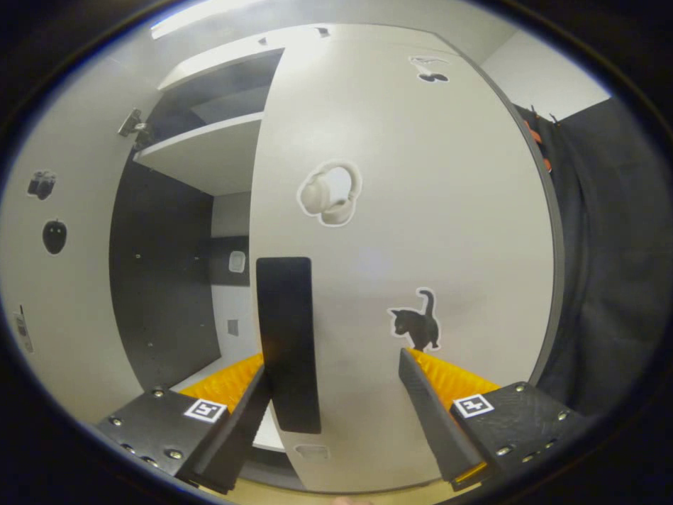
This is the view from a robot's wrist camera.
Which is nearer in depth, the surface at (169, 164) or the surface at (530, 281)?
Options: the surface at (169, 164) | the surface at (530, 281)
the surface at (530, 281)

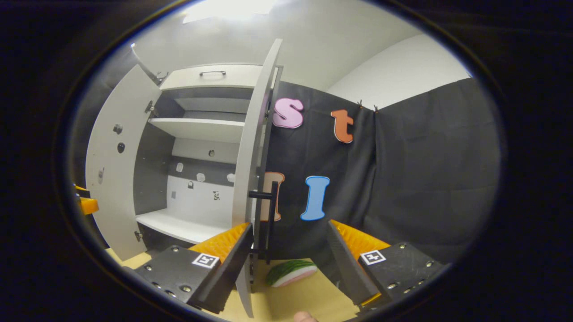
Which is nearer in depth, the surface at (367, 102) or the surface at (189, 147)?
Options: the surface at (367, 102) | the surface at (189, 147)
the surface at (189, 147)

